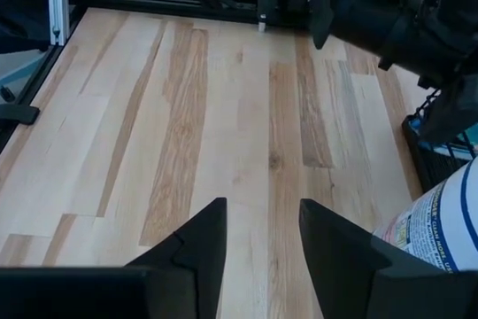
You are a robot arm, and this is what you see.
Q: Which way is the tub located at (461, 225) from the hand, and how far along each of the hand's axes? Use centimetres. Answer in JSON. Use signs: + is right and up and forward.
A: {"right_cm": 10.0, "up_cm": -2.3, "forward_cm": 2.4}
